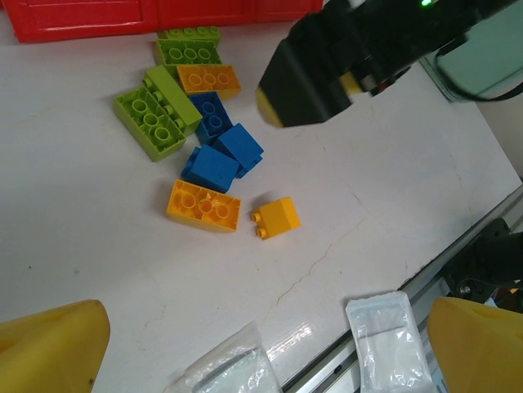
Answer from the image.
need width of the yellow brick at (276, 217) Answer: Close to 4.0 cm.
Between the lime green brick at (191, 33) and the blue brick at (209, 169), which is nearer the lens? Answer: The blue brick, I think.
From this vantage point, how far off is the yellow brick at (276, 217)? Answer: Estimated at 31.0 cm.
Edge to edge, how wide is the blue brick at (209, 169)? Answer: Maybe 4.5 cm.
